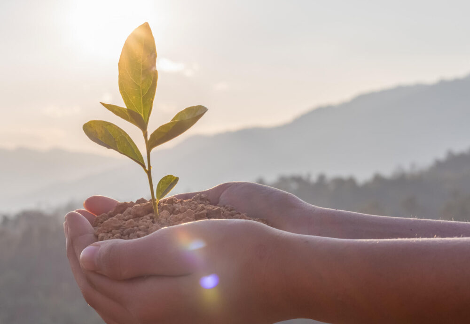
(1) Which item takes up more length in the real world, the plant sprout in soil or the green leaf at column 138, row 71?
Solution: The plant sprout in soil.
(2) For a 1 cm opening, is the green leaf at column 138, row 71 narrow enough?
Solution: No.
(3) Width of the plant sprout in soil greater than 22 cm?
Solution: No.
(4) distance camera the plant sprout in soil
Roughly is fine.
Solution: 40 cm.
